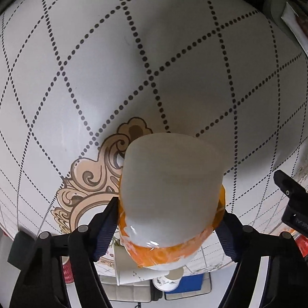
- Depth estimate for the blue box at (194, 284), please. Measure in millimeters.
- About 664mm.
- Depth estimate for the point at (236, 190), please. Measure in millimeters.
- About 171mm.
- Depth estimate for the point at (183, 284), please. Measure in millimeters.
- About 659mm.
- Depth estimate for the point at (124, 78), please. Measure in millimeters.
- About 100mm.
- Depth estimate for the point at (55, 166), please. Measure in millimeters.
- About 138mm.
